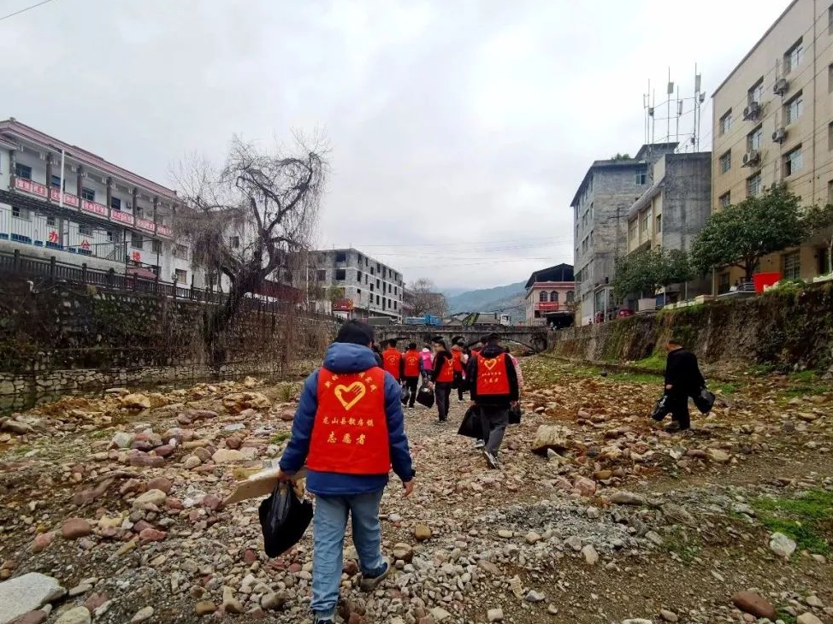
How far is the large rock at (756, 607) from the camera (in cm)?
259.4
